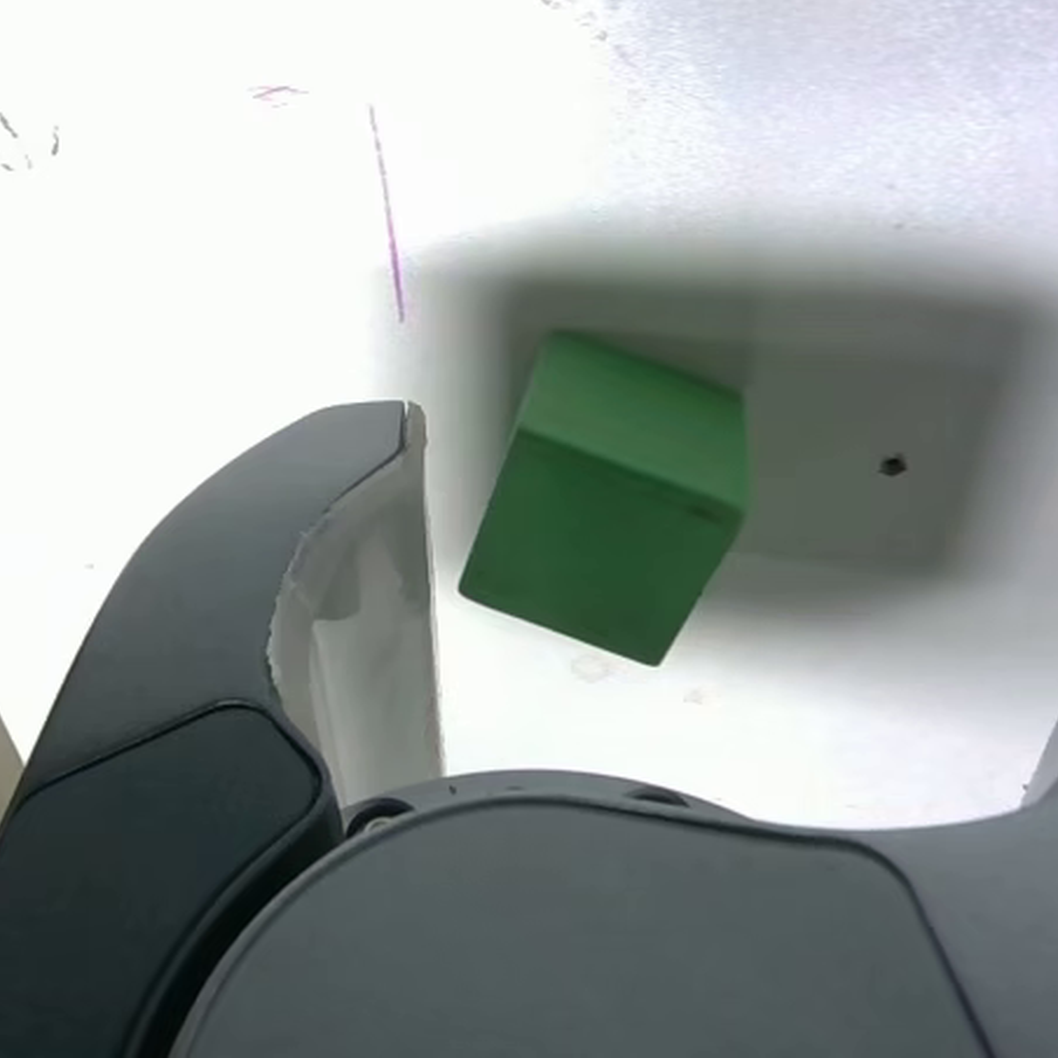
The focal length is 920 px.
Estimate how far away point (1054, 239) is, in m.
0.148
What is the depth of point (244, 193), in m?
0.181
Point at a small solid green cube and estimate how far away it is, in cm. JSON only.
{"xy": [621, 490], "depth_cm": 15.0}
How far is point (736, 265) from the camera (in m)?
0.164
